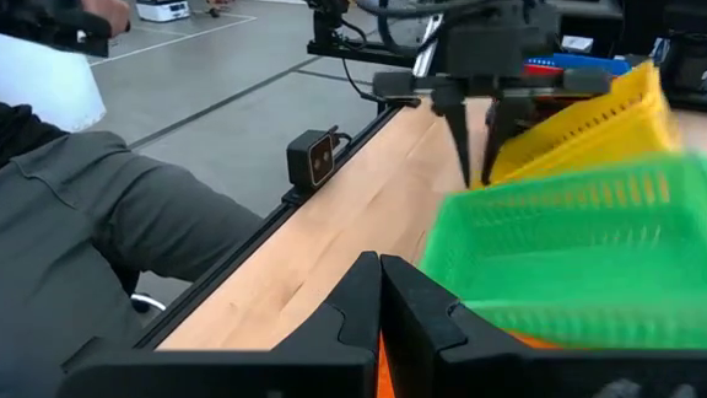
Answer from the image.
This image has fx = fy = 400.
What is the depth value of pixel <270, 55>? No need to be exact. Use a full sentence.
Pixel <270, 55> lies at roughly 336cm from the camera.
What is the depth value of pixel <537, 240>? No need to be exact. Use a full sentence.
Pixel <537, 240> lies at roughly 30cm from the camera.
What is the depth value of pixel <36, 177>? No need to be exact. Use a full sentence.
Pixel <36, 177> lies at roughly 56cm from the camera.
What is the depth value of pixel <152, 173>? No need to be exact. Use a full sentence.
Pixel <152, 173> lies at roughly 68cm from the camera.
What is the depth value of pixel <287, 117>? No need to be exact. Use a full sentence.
Pixel <287, 117> lies at roughly 237cm from the camera.
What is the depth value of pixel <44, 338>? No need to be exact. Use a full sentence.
Pixel <44, 338> lies at roughly 46cm from the camera.
